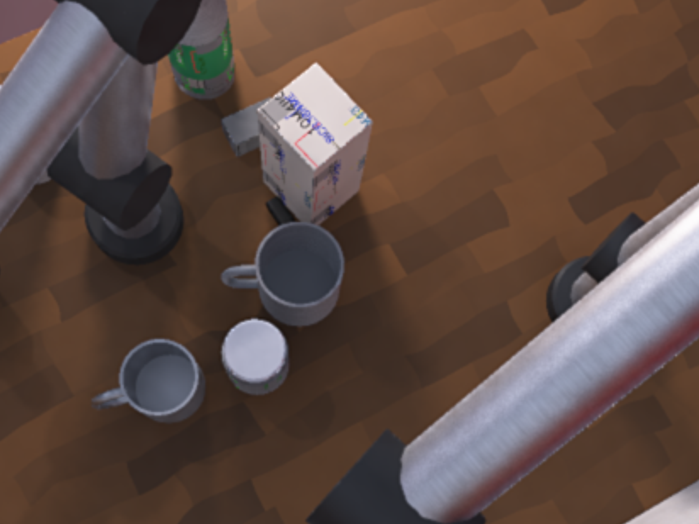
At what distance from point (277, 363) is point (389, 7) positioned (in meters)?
0.470

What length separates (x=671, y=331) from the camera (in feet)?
1.574

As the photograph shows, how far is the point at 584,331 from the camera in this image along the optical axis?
494 millimetres

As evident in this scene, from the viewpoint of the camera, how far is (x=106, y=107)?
0.793m

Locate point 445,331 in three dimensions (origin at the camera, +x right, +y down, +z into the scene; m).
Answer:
(0.107, 0.078, 1.053)

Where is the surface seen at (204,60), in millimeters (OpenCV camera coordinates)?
(-149, -208, 1015)

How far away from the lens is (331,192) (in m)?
1.000

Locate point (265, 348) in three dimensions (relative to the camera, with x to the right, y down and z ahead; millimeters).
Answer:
(-82, 85, 938)

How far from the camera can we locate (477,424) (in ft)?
1.683

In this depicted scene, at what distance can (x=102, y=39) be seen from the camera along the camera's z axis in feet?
2.325

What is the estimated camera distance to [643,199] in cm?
110.7

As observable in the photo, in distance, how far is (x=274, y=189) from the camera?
1.068 meters

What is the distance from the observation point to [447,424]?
20.79 inches
